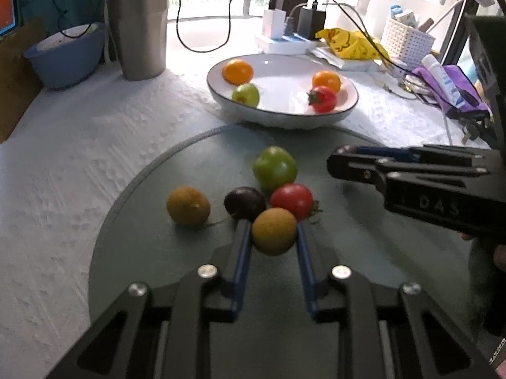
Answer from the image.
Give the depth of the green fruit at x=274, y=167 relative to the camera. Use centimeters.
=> 15.5
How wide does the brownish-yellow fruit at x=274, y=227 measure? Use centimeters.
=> 2.2
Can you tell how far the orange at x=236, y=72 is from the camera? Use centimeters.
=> 26.1
